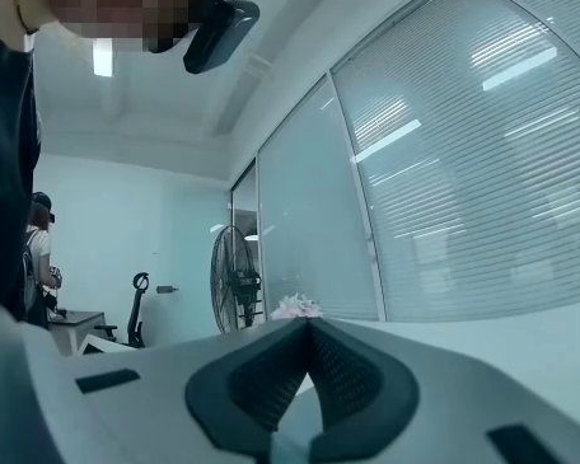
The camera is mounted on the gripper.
Based on this photo, what's the distance between the standing fan at 230,273 and the surface at 238,141?
=> 202 cm.
Is the surface at 238,141 farther from the camera than the surface at 373,307?
=> Yes.
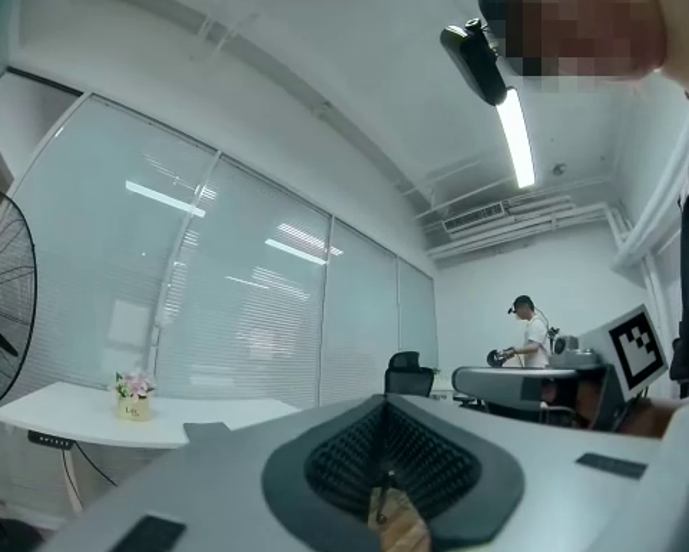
Based on this photo, what's the distance between the surface at 347,200 and the surface at 249,402?
=> 199 cm.
